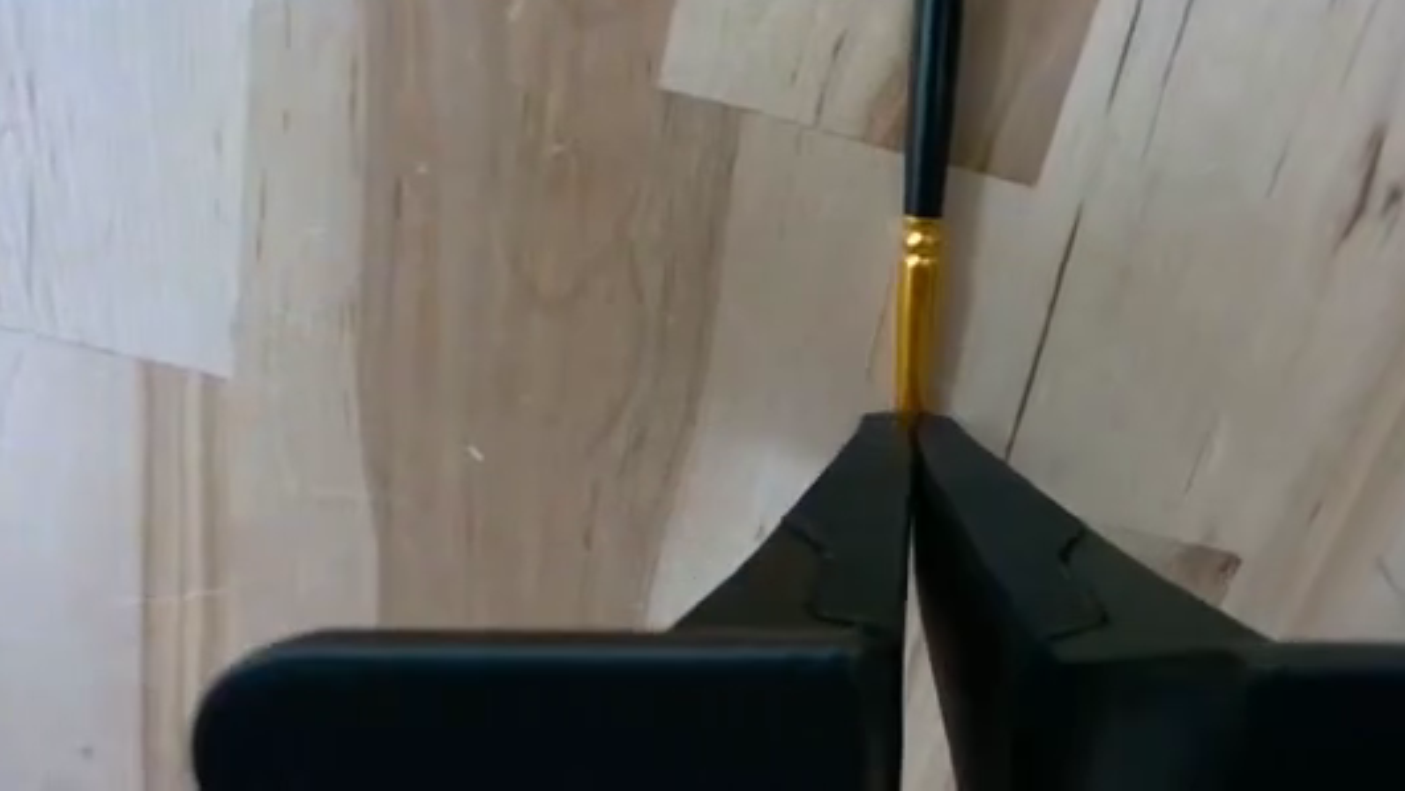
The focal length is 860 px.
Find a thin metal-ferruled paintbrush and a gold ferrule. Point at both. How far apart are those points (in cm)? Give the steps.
Thin metal-ferruled paintbrush: pixel (932, 51), depth: about 8.5 cm
Gold ferrule: pixel (919, 244), depth: about 9.3 cm
Gap across the image: about 1.8 cm
Depth gap = 9.3 - 8.5 = 0.8 cm
Straight-line distance = sqrt(gap across the image^2 + depth gap^2) = sqrt(1.8^2 + 0.8^2) = 2.0 cm
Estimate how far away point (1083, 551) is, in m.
0.070
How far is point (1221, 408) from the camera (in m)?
0.102
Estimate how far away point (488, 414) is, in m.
0.100
